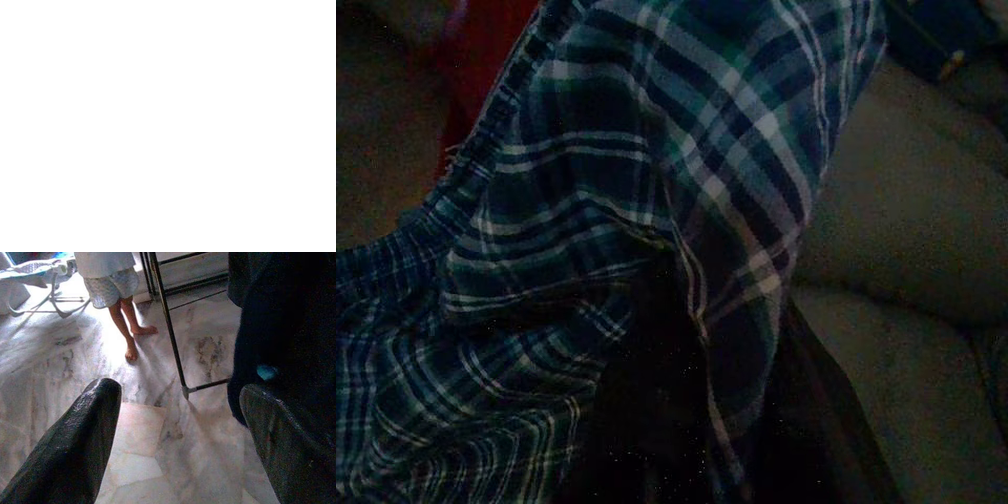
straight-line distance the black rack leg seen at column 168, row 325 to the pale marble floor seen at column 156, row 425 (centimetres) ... 39.1
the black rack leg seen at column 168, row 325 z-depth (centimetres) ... 73.5
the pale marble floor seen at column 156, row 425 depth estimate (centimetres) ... 84.7
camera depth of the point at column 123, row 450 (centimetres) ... 80.9
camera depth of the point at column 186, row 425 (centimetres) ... 82.9
